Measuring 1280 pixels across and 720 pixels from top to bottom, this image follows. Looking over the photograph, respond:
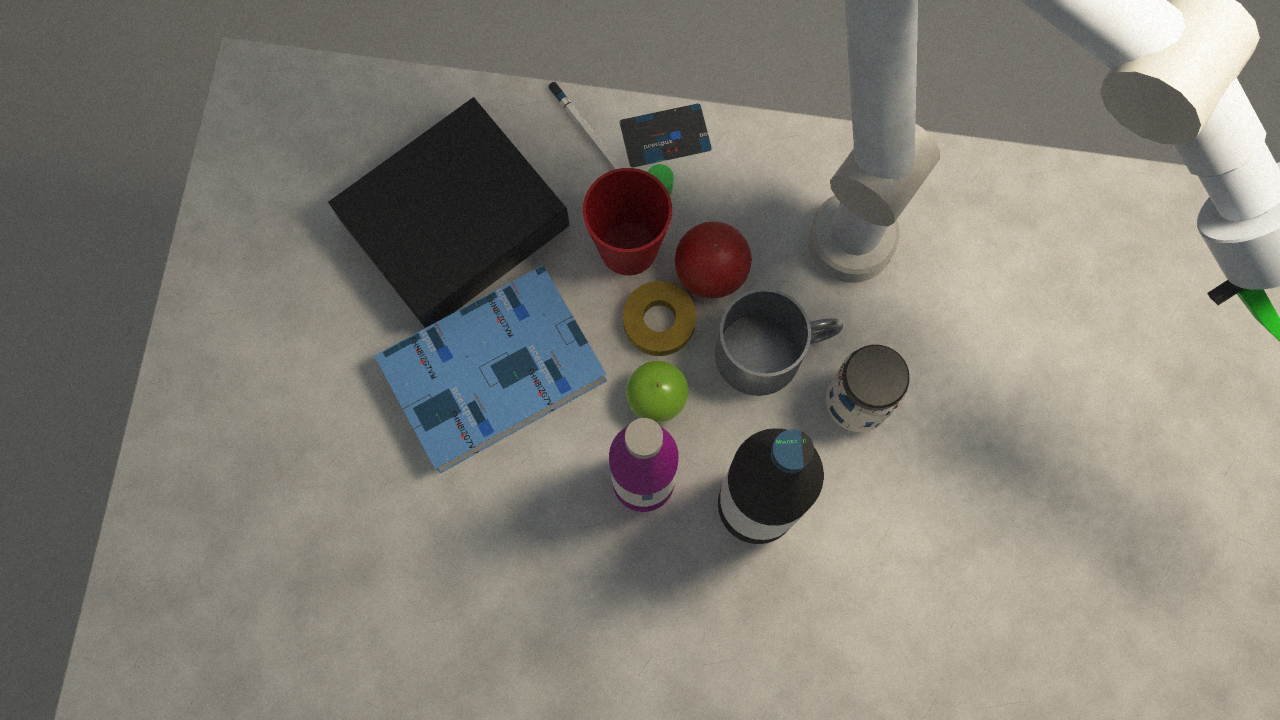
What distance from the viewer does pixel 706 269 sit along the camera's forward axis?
4.027 ft

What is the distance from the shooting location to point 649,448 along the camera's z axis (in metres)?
1.017

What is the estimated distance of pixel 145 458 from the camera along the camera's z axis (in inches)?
49.17

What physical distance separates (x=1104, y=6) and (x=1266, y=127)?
155.3cm

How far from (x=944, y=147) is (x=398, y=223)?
557 mm

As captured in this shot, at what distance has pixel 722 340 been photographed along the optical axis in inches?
46.92

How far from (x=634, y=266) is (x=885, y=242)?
24.7cm

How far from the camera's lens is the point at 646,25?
2164 mm

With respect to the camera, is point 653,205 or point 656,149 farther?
point 656,149

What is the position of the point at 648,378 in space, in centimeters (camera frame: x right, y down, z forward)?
(0.8, 1.7, 121.3)

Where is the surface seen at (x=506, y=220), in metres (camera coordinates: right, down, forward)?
(-0.129, -0.135, 1.253)

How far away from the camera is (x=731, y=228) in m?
1.245

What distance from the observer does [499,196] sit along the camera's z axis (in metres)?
1.259

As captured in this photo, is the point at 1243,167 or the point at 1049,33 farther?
the point at 1049,33

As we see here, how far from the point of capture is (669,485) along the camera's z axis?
1139 millimetres

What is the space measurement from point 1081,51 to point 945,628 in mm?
1294

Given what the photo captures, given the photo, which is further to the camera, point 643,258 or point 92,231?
point 92,231
